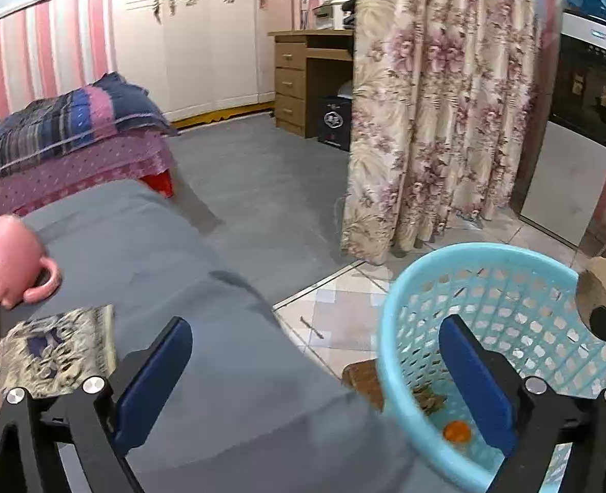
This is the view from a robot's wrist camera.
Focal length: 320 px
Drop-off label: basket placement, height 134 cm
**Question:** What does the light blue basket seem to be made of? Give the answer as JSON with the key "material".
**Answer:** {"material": "plastic"}

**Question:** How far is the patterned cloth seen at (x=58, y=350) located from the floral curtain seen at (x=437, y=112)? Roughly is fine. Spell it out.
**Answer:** eight hundred ninety-five millimetres

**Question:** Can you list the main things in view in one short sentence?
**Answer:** There is a light blue basket, a floral curtain, a pink object, a patterned cloth, a desk with drawers, white cupboards and black gripper jaws.

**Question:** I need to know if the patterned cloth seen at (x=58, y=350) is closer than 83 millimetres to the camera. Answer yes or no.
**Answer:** no

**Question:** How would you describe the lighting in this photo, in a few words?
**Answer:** Fairly bright and even

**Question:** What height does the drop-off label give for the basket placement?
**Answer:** The label gives a height of 134 cm.

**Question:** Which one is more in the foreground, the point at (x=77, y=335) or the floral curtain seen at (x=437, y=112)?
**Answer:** the point at (x=77, y=335)

